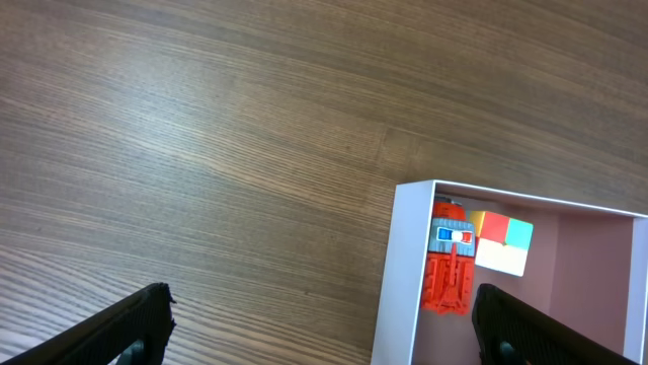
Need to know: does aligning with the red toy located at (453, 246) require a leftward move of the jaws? Nope.
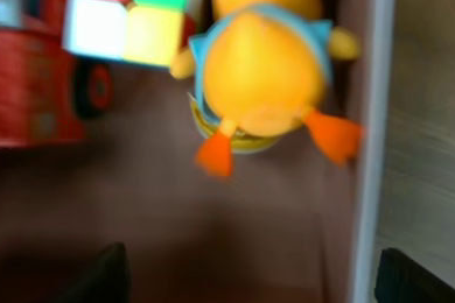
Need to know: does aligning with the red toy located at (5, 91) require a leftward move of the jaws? Yep.
